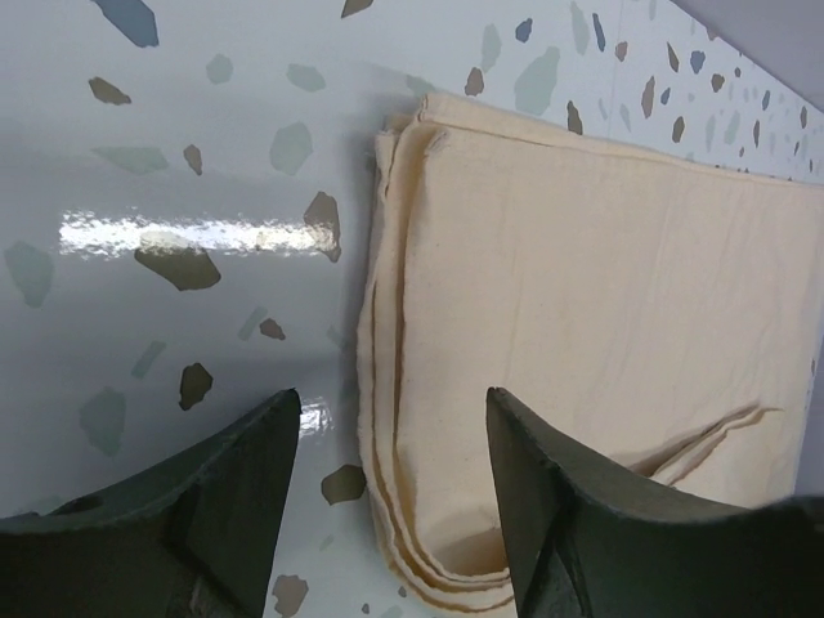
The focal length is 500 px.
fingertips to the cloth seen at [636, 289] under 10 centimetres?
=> no
